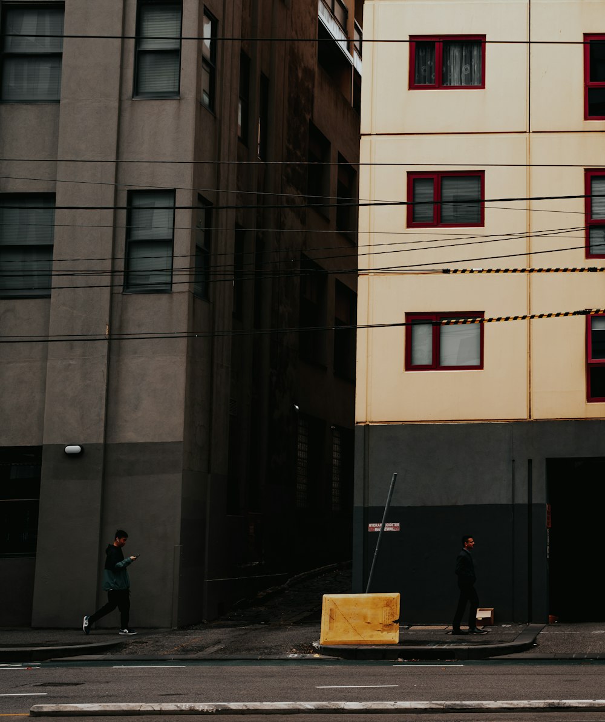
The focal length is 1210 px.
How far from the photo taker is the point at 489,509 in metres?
23.0

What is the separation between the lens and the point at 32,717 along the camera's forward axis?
459 inches

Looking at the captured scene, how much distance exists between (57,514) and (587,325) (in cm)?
1086

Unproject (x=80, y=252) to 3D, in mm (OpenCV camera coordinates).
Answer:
(-4419, -2158, 24094)

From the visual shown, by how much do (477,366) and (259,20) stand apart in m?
11.2

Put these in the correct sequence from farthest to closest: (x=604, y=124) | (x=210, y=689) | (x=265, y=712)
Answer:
1. (x=604, y=124)
2. (x=210, y=689)
3. (x=265, y=712)

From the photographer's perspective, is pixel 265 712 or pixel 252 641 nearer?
pixel 265 712

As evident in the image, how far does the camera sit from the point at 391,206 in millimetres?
24125

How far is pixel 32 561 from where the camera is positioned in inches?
934

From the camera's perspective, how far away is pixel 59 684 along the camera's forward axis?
14.8 meters

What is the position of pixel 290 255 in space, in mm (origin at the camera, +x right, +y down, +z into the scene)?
(-326, -2768, 31797)

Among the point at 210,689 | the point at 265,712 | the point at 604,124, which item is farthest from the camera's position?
the point at 604,124

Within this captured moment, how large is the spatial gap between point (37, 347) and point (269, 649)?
8.48 metres

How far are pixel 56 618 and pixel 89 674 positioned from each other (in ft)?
24.1

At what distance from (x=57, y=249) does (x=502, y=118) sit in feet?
30.4

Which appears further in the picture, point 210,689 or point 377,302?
point 377,302

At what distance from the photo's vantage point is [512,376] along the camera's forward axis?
23.3 m

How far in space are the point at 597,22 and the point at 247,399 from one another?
438 inches

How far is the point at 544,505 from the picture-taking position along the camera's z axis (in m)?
22.7

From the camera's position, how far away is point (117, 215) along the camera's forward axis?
24172 mm

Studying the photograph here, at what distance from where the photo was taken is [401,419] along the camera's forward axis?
23.6 metres

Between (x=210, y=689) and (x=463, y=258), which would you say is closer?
(x=210, y=689)

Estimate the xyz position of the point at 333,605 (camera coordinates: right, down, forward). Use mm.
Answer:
(492, 3857, 19078)
